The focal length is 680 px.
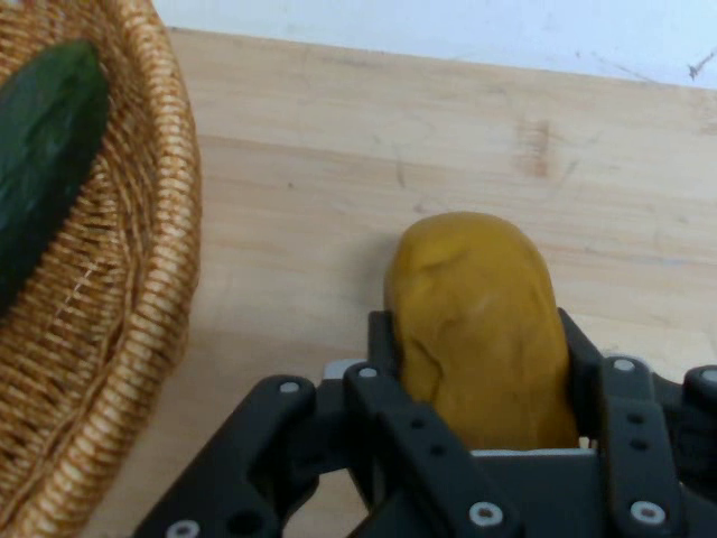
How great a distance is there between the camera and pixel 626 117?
0.24m

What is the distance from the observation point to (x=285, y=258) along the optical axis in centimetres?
23.4

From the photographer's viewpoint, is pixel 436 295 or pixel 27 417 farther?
pixel 27 417

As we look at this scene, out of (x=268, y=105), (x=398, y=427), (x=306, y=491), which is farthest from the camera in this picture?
(x=268, y=105)

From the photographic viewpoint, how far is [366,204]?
0.24m

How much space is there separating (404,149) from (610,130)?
0.07 metres

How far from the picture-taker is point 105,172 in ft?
0.78

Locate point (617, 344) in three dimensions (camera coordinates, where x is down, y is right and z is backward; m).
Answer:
(0.025, 0.083, -0.220)

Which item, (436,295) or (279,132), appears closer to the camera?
(436,295)

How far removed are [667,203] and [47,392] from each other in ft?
0.70

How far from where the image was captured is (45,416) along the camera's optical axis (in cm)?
21.3

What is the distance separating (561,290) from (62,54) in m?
0.18

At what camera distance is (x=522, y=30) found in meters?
0.28

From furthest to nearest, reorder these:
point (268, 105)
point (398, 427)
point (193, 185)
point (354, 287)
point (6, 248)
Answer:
point (268, 105) → point (354, 287) → point (6, 248) → point (193, 185) → point (398, 427)

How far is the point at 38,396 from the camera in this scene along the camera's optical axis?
215 mm

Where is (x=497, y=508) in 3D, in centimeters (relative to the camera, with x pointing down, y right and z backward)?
(3.3, 1.9, -9.4)

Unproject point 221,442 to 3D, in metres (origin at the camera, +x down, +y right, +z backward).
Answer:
(0.031, -0.024, -0.121)

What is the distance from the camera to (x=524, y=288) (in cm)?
17.1

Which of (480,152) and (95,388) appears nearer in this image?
(95,388)

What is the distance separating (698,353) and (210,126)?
18.4 cm

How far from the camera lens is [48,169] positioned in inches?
8.14

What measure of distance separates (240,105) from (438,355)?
0.14 metres

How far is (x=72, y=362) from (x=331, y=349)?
0.271 ft
